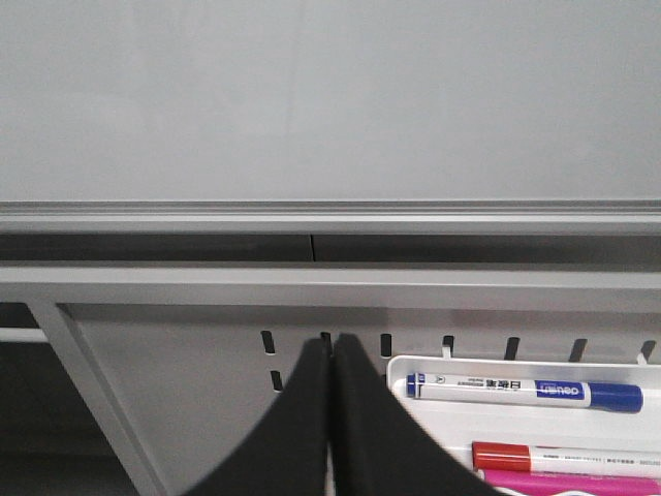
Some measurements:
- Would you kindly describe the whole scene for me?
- A large, plain pale grey surface fills the top of the view, with horizontal metal rails and a slotted grey panel below it. At the lower right, a white tray holds a blue and white marker, a red and white marker and a bright pink item. A blurry dark gripper reaches up from the bottom near the middle.
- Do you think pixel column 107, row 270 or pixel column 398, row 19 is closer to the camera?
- Pixel column 398, row 19
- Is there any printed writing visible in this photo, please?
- Yes, there is.
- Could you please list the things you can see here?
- I can see a blue and white marker, a red and white marker, a bright pink pen-like item, a white tray, grey metal rails and a slotted panel, and a dark gripper.
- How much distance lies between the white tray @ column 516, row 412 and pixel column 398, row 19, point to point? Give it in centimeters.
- 24.0 cm
